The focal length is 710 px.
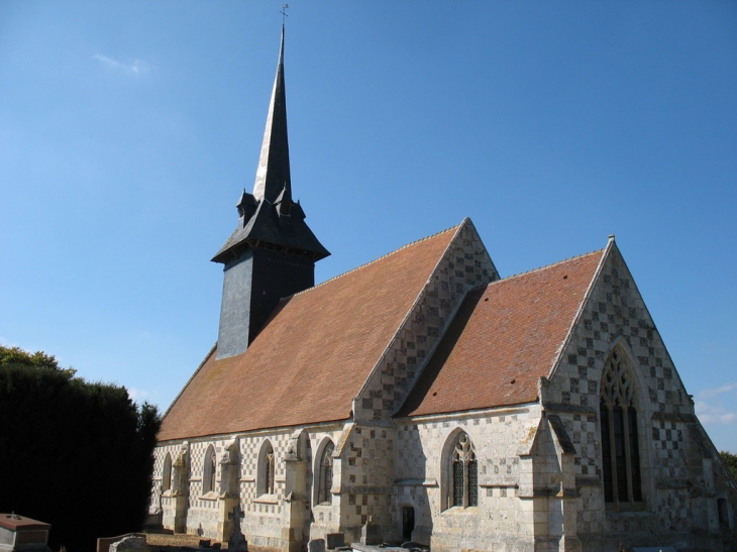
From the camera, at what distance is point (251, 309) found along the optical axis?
28.8 metres

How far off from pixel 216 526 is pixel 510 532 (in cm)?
1171

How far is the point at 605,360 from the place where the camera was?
15.1 meters

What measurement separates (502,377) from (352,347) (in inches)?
231

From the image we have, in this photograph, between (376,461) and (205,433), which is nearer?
(376,461)

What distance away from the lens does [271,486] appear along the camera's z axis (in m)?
20.2

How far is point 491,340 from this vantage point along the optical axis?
17078 millimetres

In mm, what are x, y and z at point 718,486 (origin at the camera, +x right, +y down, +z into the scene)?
(7860, 4741, 15859)

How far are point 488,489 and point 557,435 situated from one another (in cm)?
213

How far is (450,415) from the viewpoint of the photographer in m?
15.7

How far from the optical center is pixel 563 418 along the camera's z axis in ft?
45.7

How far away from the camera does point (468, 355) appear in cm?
1722

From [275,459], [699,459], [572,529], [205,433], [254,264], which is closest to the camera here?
[572,529]

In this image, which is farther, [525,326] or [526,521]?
[525,326]

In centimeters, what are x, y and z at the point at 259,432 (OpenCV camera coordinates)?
(-316, 456, 2055)

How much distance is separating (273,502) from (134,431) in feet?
14.1

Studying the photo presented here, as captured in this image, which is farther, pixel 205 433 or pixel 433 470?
pixel 205 433

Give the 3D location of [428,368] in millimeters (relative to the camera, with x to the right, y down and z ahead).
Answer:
(1548, 2393, 18188)

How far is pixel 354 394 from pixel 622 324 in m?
6.56

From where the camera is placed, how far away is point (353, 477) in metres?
16.7

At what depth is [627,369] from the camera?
51.5 ft

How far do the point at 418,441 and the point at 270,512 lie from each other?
5.58 m

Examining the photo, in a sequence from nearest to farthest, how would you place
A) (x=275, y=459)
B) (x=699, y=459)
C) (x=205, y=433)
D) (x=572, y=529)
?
(x=572, y=529) < (x=699, y=459) < (x=275, y=459) < (x=205, y=433)
